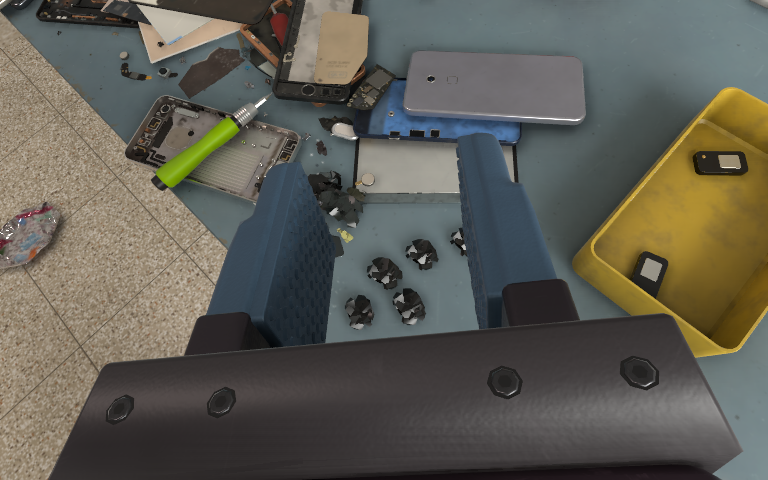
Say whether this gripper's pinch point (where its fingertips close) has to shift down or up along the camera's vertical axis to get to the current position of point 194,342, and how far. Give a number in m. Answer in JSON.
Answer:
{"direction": "down", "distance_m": 0.032}

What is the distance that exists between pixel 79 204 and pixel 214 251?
0.457 m

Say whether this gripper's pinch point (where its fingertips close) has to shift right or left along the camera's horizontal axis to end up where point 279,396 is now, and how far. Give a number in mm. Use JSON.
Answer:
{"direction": "left", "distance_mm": 18}

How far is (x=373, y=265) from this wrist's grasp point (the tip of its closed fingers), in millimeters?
192

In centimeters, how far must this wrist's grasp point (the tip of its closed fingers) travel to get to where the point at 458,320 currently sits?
19.8

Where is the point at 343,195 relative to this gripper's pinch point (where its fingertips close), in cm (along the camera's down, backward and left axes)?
(-2.3, -20.9, 3.4)

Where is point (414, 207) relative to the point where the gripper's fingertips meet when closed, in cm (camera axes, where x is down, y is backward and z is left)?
(-1.3, -21.0, -2.3)

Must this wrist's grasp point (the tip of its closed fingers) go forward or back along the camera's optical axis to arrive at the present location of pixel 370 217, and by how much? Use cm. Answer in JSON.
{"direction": "forward", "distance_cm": 21.1}

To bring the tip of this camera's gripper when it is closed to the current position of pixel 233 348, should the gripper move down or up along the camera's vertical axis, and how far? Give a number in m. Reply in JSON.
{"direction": "down", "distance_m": 0.033}

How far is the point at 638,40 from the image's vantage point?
0.373m

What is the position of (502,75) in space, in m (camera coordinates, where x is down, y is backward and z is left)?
(-0.138, -0.360, -0.100)

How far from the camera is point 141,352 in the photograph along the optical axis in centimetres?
106.7

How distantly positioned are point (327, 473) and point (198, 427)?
0.022 m

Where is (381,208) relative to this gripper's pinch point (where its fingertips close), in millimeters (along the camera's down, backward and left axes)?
(-13, -213, 4)

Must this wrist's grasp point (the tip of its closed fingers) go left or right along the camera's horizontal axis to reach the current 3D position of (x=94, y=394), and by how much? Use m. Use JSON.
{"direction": "left", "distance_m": 0.050}

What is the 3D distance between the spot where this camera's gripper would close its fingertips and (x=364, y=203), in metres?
0.217

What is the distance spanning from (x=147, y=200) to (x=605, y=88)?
121.2 centimetres

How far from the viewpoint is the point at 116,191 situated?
1.236m

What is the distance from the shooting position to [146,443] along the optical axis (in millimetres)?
65

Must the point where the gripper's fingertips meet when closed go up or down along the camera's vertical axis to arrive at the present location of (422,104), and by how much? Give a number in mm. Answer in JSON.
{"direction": "up", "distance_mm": 99}
